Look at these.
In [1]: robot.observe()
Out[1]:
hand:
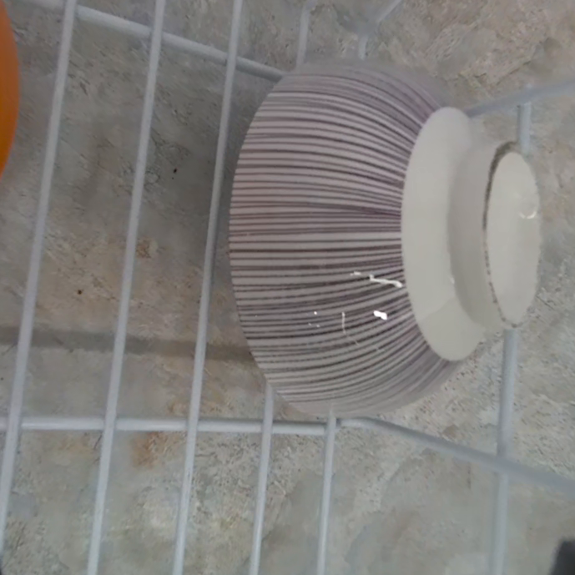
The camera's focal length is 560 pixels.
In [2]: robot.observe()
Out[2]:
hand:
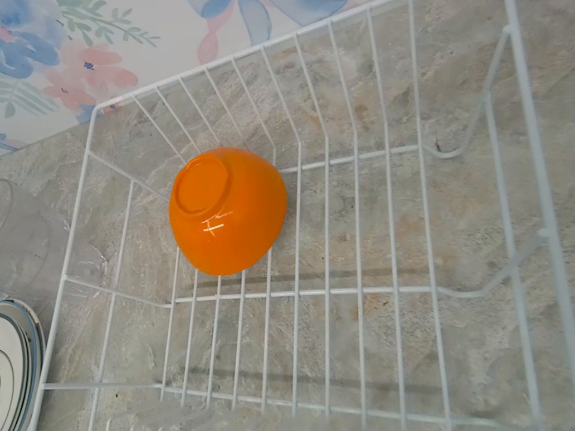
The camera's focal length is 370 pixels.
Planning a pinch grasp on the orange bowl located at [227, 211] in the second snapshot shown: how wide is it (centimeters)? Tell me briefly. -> I'd say 10.3cm.
